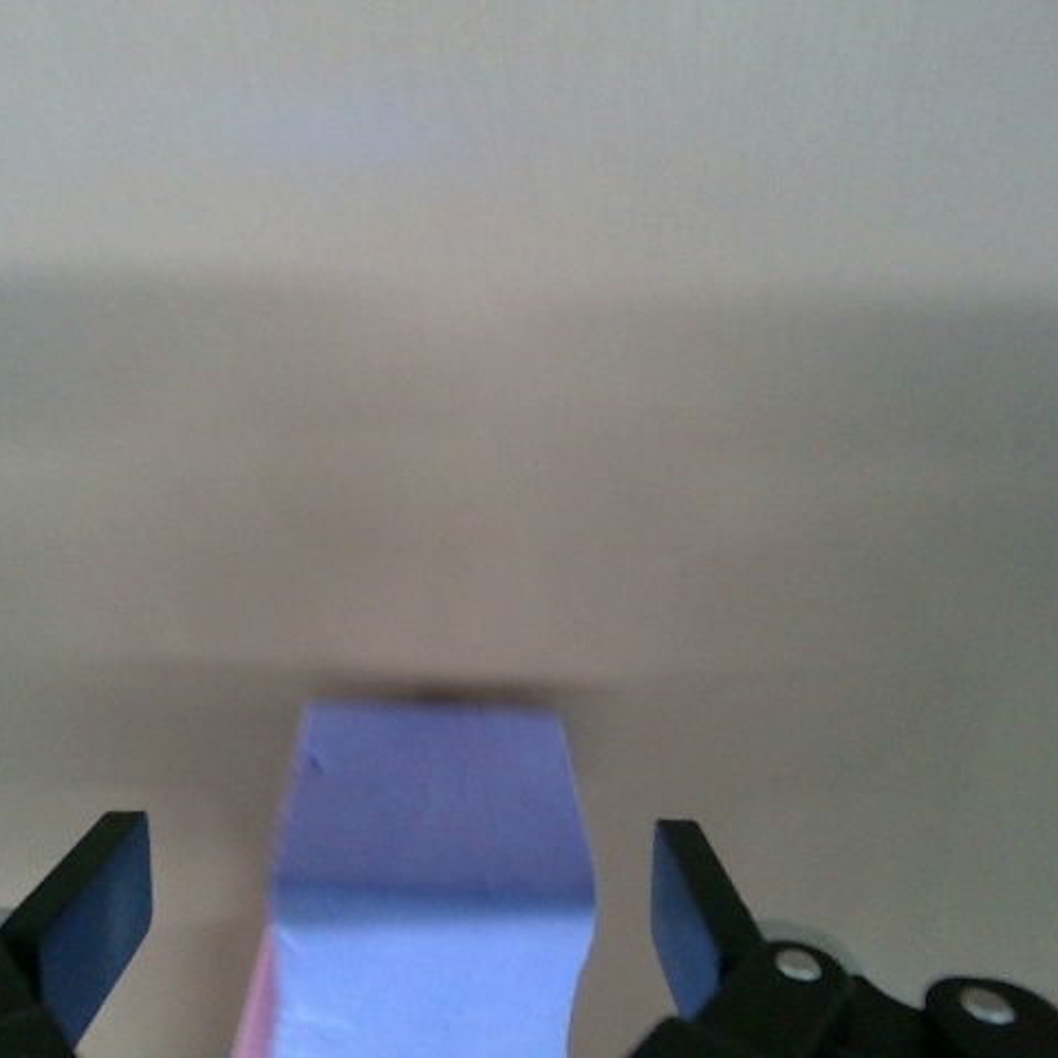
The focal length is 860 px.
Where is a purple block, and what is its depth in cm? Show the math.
Location: (437, 851)
Edges: (271, 879), (593, 886)
Size in pixels = sqrt((593 - 271)^2 + (886 - 879)^2) = 322 px
Physical size: about 5.5 cm
Depth = focal length * physical size / size in pixels = 860 * 5.5 / 322 = 14.7 cm
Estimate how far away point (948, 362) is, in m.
0.165
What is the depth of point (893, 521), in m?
0.178
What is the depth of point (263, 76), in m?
0.145
